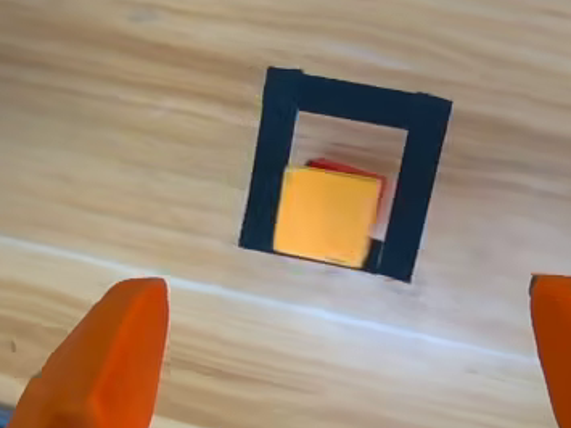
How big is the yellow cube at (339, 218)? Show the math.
Real size ≈ 4.1 cm
Edges: (280, 207), (372, 224)
Apparent size = √((372 - 280)² + (224 - 207)²) = 94 px
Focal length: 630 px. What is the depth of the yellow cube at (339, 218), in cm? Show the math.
Distance from the camera = focal length · real size / apparent size = 630 · 4.1 / 94 = 27.5 cm
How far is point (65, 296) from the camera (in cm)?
39.3
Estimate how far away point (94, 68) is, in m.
0.363
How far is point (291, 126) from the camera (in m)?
0.351
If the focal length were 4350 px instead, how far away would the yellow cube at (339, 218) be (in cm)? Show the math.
Distance from the camera = focal length · real size / apparent size = 4350 · 4.1 / 94 = 189.7 cm
